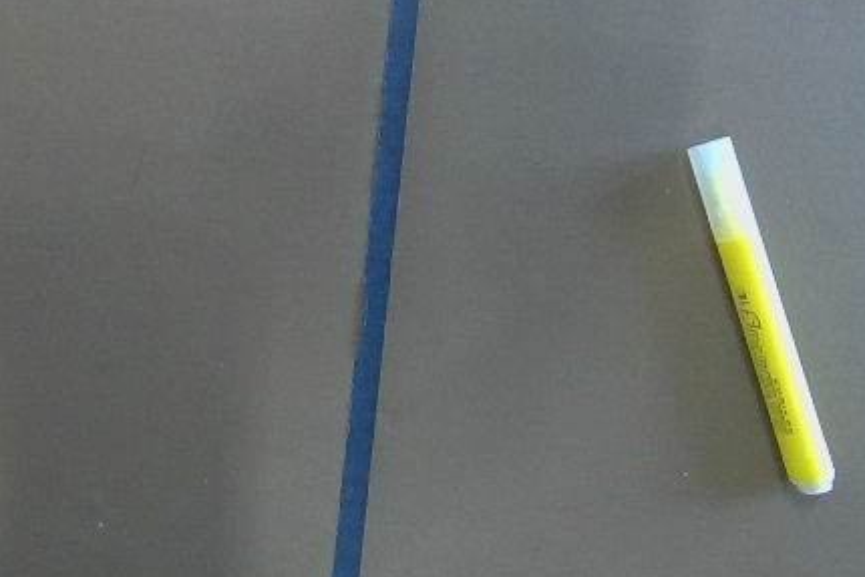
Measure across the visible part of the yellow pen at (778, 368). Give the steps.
Actual size: about 13.0 cm
Edge pixels: (708, 144), (817, 493)
Size in pixels = sqrt((817 - 708)^2 + (493 - 144)^2) = 366 px
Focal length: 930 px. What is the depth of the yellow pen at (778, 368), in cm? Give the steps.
Depth = focal length * actual size / size in pixels = 930 * 13.0 / 366 = 33.0 cm
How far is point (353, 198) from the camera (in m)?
0.341
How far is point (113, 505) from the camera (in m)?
0.344
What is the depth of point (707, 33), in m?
0.338
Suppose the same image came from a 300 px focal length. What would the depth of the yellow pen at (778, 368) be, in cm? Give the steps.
Depth = focal length * actual size / size in pixels = 300 * 13.0 / 366 = 10.7 cm
